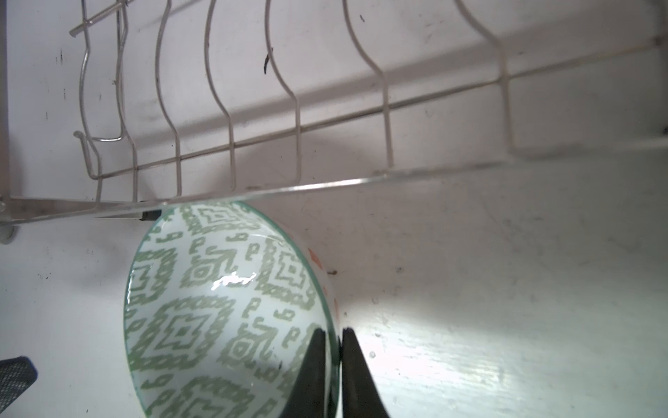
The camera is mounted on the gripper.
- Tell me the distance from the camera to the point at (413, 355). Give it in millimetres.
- The depth is 126mm.
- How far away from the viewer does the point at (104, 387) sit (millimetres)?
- Somewhere near 222mm.
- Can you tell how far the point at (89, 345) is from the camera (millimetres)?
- Around 231mm.
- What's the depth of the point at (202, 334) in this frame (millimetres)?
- About 141mm from the camera.
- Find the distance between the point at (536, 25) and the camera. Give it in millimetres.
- 105mm from the camera.
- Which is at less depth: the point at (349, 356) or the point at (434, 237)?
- Looks like the point at (349, 356).
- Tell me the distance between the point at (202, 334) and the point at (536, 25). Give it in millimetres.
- ~229mm
